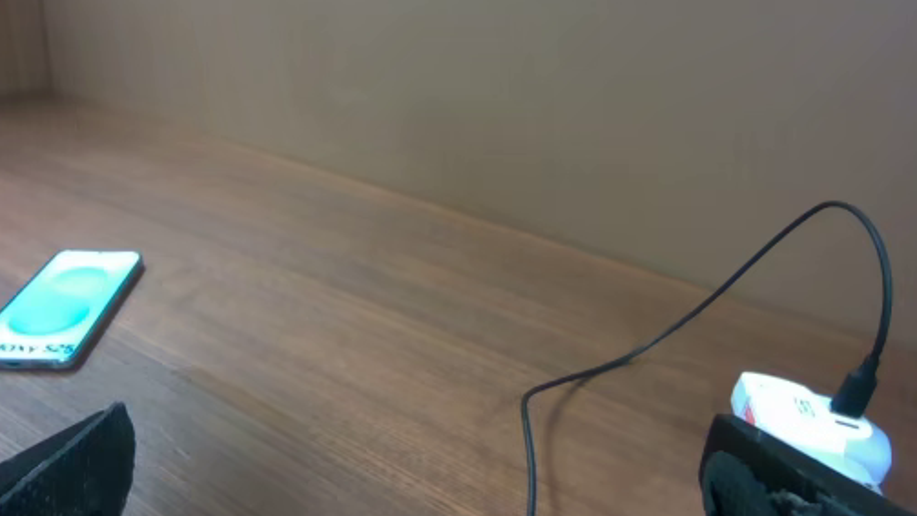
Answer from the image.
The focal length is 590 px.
Reading the picture downward from its upper edge, which comes last, the phone or the white adapter?
The white adapter.
If this shot were displayed unmirrored, unlike a selfie preview, is the phone on the right or left of the white adapter?
Left.
Sweeping the white adapter farther from the phone: fingers go on which side of the white adapter, left or right, in the camera view?
Left.
Does `assert z(the white adapter) >= z(the phone)` pass, with z the distance along the camera's optical axis?
No.
